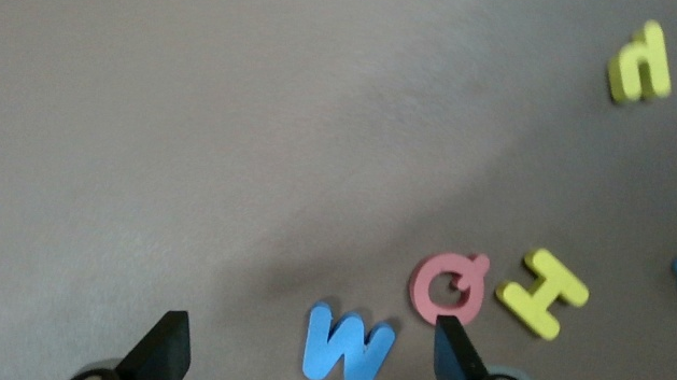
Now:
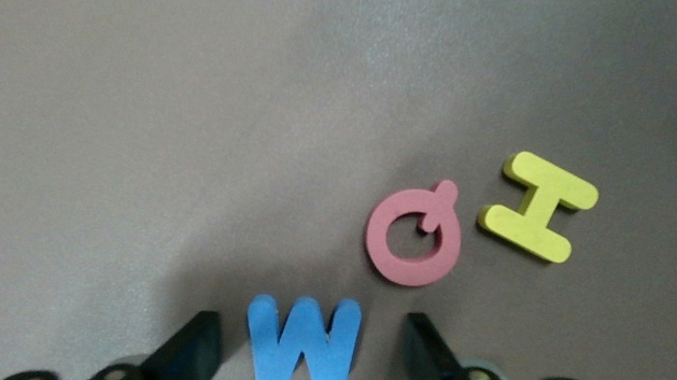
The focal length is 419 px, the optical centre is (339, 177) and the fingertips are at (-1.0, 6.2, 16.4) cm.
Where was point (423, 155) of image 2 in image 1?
[470, 232]
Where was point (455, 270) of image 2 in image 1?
[471, 323]
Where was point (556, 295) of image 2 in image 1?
[538, 362]
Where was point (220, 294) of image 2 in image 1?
[290, 294]
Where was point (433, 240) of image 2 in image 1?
[459, 296]
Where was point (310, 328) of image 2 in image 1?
[354, 338]
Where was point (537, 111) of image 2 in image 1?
[559, 223]
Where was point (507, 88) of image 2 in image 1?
[541, 200]
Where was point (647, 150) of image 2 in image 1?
[631, 274]
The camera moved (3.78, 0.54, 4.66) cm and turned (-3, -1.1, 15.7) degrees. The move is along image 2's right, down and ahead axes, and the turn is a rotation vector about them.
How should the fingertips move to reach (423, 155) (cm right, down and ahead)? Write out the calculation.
Same point in image 1: (470, 232)
Lens distortion: small
With the camera's turn undone = (470, 232) rotated by (3, 1.1, -15.7) degrees = (485, 172)
Shift in x = 485 - 423 = 62 px
Pixels from centre = 485 - 339 = 146 px
Depth = (focal length · move right - pixels from centre · move ahead) / shift = (419 · 3.78 - 146 · 4.66) / 62 = (1583.82 - 680.36) / 62 = 903.46 / 62 = 14.6 cm
Right of the camera = (x - centre x) · depth / focal length = (423 - 339) · 14.6 / 419 = 2.9 cm
Down from the camera = (y - centre y) · depth / focal length = (155 - 177) · 14.6 / 419 = -0.8 cm
Offset = (right, down, depth) - fingertips = (2.9, -0.8, 14.6) - (-1.0, 6.2, 16.4) = (3.9, -7.0, -1.8) cm
If I closed now, would that point be between the fingertips? no
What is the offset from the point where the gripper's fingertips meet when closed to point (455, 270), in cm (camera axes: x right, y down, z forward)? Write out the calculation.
Same point in image 1: (471, 323)
Lens distortion: small
With the camera's turn undone = (471, 323) rotated by (3, 1.1, -15.7) degrees = (509, 258)
Shift in x = 509 - 455 = 54 px
Pixels from centre = 509 - 339 = 170 px
Depth = (focal length · move right - pixels from centre · move ahead) / shift = (419 · 3.78 - 170 · 4.66) / 54 = (1583.82 - 792.2) / 54 = 791.62 / 54 = 14.7 cm
Right of the camera = (x - centre x) · depth / focal length = (455 - 339) · 14.7 / 419 = 4.1 cm
Down from the camera = (y - centre y) · depth / focal length = (270 - 177) · 14.7 / 419 = 3.3 cm
Offset = (right, down, depth) - fingertips = (4.1, 3.3, 14.7) - (-1.0, 6.2, 16.4) = (5.1, -2.9, -1.7) cm
If I closed now, would that point be between the fingertips? no
